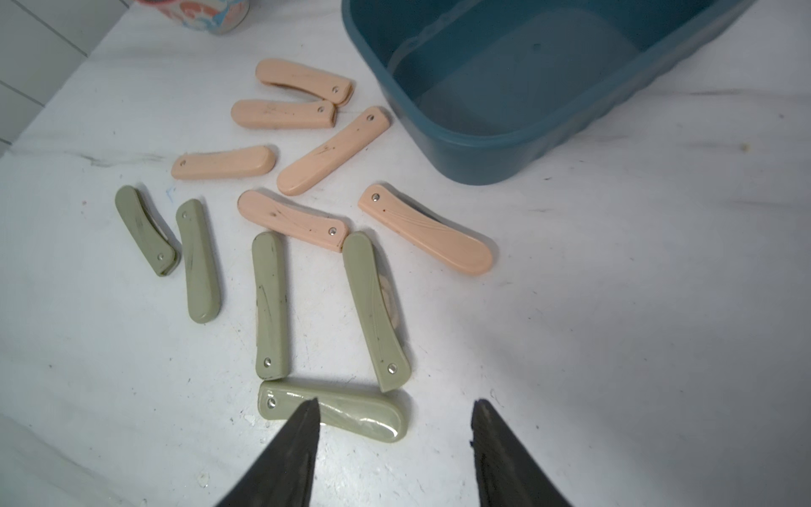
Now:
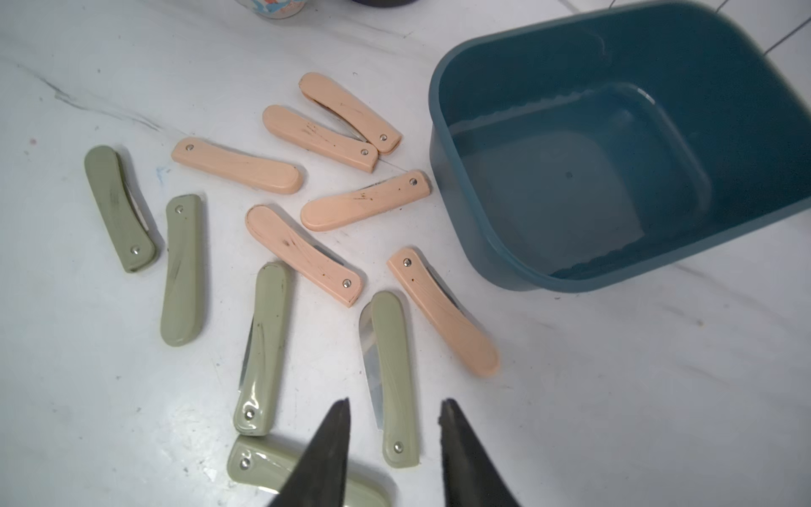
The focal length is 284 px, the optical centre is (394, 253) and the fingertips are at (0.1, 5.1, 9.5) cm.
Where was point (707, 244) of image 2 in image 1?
[691, 32]
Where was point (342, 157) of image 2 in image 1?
[303, 122]
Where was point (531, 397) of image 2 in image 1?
[537, 286]
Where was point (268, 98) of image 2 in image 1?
[234, 98]
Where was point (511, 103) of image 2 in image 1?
[451, 2]
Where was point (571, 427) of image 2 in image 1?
[590, 306]
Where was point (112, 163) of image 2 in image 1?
[133, 196]
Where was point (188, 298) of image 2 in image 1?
[204, 282]
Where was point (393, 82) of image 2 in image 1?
[337, 37]
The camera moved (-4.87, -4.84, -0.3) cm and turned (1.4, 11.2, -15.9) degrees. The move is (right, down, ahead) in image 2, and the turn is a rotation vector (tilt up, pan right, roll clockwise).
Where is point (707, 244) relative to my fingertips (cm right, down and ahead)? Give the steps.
Same point in image 1: (691, 32)
Lens distortion: small, but non-square pixels can throw off triangulation
Depth by eye ≈ 15.5 cm
Right of the camera = (x - centre x) * depth / focal length = (707 - 394) * 15.5 / 284 = 17.1 cm
Down from the camera = (y - centre y) * depth / focal length = (244 - 253) * 15.5 / 284 = -0.5 cm
Offset = (right, down, depth) - fingertips = (17.1, -0.5, 15.5) - (0.1, 5.1, 9.5) = (17.0, -5.6, 6.0) cm
Between the fingers? no
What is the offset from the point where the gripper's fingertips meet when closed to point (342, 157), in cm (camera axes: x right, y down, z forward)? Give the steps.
Same point in image 1: (303, 122)
Lens distortion: small
With the camera's turn undone = (303, 122) rotated by (-1.4, -11.2, 15.9) degrees = (282, 92)
Parallax in y = 92 - 157 = -65 px
Pixels from centre = 92 - 253 = -161 px
Depth = (focal length * move down - pixels from centre * move ahead) / parallax = (284 * (-4.84) - (-161) * (-0.3)) / (-65) = (-1374.56 - 48.3) / (-65) = -1422.86 / (-65) = 21.9 cm
Right of the camera ≈ -4.0 cm
Down from the camera ≈ -6.8 cm
Offset = (right, down, depth) - fingertips = (-4.0, -6.8, 21.9) - (0.1, 5.1, 9.5) = (-4.1, -11.9, 12.4) cm
Between the fingers? no
